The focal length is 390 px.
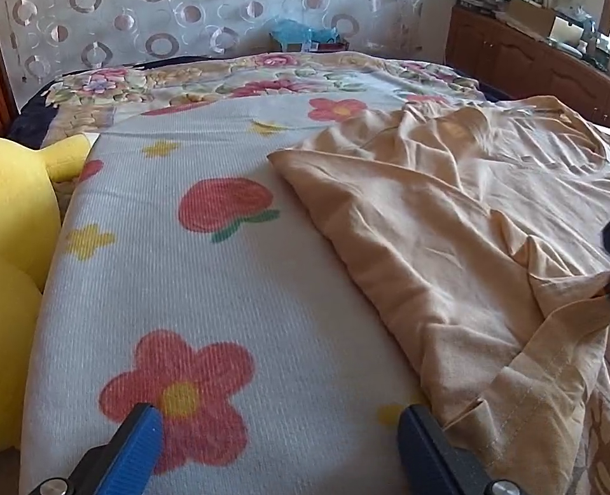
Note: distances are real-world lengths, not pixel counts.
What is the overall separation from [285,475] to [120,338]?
0.078 m

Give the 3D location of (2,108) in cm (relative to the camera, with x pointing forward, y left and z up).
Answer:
(79.4, 80.5, 42.7)

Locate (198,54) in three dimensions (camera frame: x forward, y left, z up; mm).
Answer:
(1711, 496, 967)

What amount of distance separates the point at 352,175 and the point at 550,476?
0.507ft

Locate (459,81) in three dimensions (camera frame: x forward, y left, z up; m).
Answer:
(1.237, -0.548, 0.611)

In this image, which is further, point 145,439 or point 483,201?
point 483,201

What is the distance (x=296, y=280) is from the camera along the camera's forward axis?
0.156m

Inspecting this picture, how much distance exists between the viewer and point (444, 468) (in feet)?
0.256

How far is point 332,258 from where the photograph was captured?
0.544 ft

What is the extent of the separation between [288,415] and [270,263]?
6.7cm

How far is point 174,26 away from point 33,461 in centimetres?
194.3

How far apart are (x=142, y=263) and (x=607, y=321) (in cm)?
19.8

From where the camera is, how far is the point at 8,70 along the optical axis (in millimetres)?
1391

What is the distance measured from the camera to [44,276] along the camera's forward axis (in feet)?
1.225

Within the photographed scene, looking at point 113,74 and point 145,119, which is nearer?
point 145,119

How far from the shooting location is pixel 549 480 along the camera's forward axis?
8.6 cm

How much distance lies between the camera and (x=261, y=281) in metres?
0.155

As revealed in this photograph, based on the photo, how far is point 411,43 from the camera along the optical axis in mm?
1910

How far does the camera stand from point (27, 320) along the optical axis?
30.2 cm

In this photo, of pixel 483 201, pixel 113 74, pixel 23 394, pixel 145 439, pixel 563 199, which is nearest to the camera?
pixel 145 439

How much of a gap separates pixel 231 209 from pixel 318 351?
0.288 ft

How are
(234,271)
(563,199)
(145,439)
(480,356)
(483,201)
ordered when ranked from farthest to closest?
(563,199) > (483,201) > (234,271) > (480,356) > (145,439)

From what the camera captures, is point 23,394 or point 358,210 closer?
point 358,210
